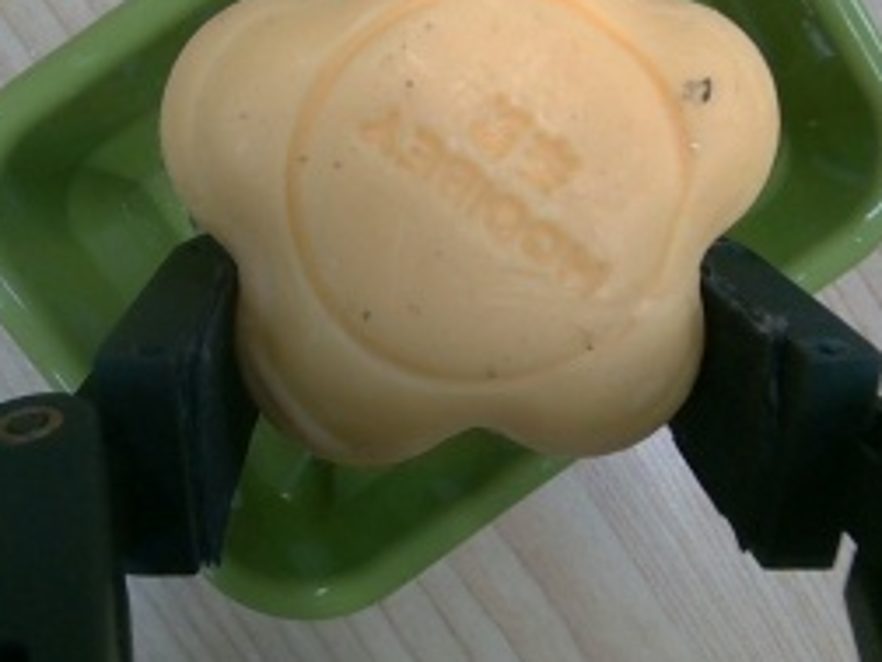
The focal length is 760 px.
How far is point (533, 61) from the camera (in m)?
0.067
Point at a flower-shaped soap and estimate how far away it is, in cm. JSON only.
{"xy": [470, 127], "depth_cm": 6.6}
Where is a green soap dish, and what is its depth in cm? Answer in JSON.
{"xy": [71, 222], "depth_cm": 12.0}
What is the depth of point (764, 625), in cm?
15.9
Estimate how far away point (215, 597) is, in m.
0.150
